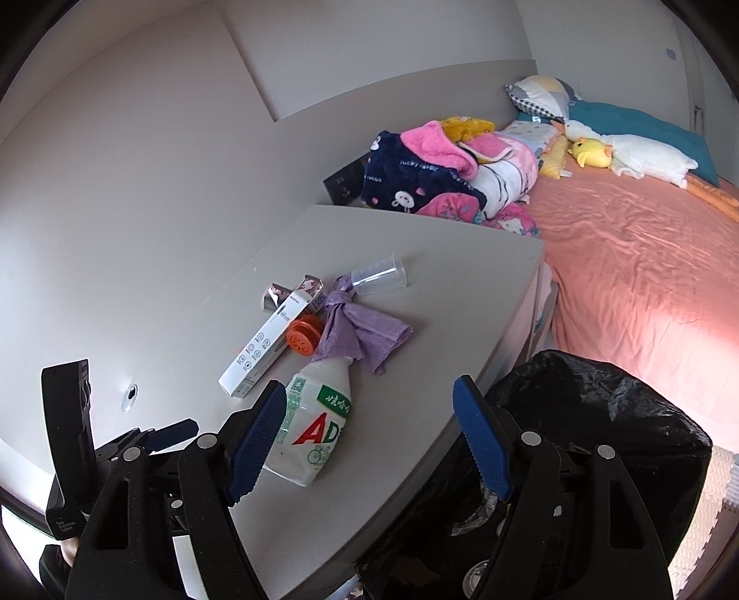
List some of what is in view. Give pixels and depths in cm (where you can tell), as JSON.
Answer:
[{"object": "bed", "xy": [646, 259]}, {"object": "clear plastic cup", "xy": [379, 276]}, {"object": "black-lined trash bin", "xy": [600, 415], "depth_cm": 25.2}]

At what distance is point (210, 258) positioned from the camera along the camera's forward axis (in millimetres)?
478

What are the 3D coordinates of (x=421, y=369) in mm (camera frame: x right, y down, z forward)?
(46, 54, 253)

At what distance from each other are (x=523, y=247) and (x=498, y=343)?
0.143m

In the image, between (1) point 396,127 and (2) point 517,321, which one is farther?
(1) point 396,127

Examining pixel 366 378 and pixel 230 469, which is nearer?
pixel 230 469

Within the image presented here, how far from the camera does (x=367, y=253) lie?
0.403m

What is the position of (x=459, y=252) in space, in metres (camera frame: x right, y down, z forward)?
(0.112, -0.073, 0.339)

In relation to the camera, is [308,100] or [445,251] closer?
[445,251]

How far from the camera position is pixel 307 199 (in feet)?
1.937

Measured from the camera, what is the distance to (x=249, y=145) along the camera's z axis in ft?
1.465

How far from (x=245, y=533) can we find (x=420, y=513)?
178 millimetres

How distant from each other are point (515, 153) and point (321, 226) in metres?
0.641

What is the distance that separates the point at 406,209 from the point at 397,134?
0.180m

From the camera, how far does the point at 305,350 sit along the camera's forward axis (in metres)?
0.293

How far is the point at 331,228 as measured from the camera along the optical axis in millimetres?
497

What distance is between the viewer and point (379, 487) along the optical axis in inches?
7.57

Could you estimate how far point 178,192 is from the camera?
38.6 cm
